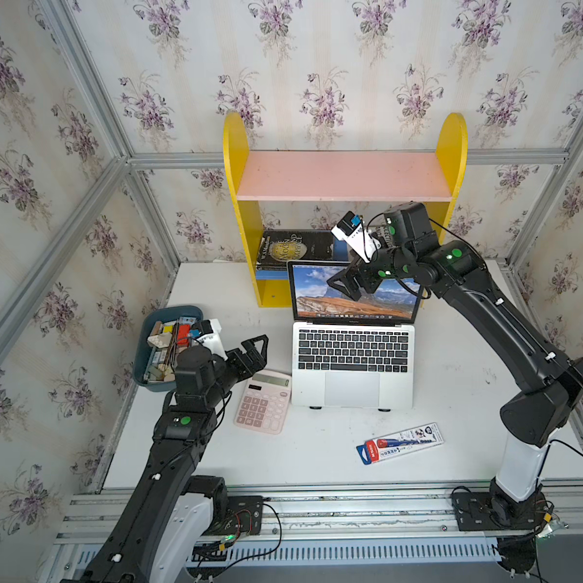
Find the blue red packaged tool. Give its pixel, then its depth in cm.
(411, 440), 83.6 cm
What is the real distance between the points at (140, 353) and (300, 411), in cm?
44.8
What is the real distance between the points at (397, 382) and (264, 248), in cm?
52.9
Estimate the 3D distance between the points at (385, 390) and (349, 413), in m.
0.107
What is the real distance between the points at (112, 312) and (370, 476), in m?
0.767
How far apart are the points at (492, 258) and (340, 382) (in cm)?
76.9
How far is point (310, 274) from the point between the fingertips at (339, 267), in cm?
6.8
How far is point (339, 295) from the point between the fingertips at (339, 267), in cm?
9.0
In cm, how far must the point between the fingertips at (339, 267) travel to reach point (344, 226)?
13.8
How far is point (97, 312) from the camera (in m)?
0.876
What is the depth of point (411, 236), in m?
0.568
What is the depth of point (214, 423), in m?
0.610
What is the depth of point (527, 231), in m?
1.161
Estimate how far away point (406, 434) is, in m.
0.845
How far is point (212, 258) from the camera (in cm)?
125.4
